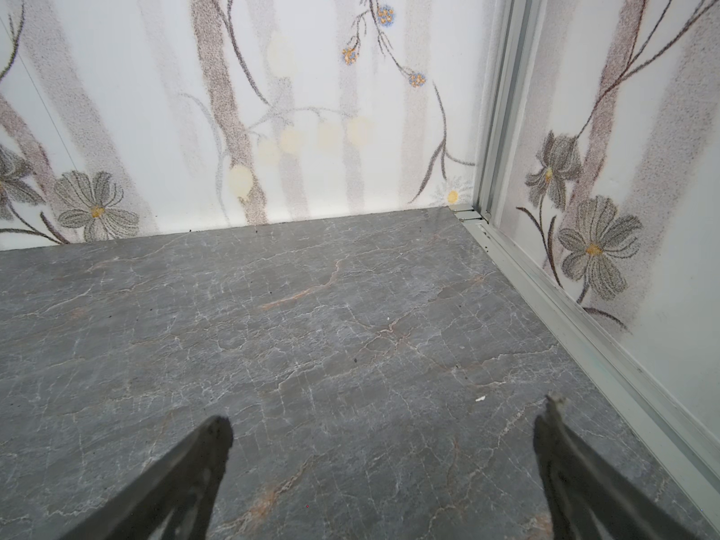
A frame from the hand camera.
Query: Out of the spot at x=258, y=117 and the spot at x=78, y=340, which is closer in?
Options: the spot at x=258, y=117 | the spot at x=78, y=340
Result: the spot at x=78, y=340
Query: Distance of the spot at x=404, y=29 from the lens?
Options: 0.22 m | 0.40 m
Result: 0.40 m
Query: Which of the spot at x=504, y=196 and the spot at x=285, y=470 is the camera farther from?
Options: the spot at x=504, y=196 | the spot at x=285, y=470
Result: the spot at x=504, y=196
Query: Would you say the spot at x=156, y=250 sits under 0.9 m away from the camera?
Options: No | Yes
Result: Yes
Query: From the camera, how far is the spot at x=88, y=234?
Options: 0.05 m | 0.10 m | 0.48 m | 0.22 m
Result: 0.48 m
